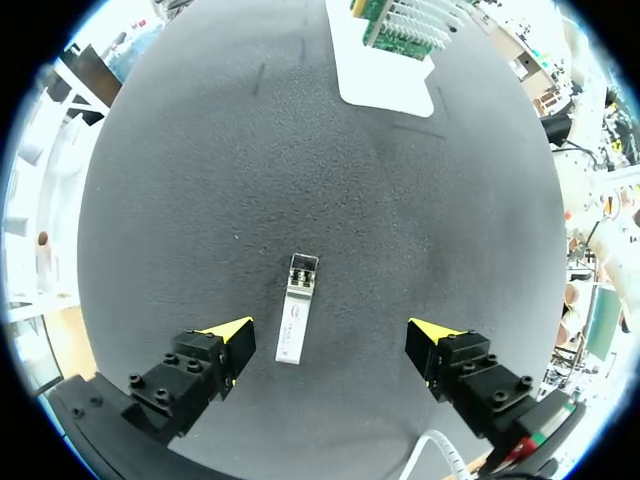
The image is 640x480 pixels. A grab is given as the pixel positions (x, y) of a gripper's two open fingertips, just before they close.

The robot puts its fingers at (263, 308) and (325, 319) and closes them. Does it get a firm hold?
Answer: Yes

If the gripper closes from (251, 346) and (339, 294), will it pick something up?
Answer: No

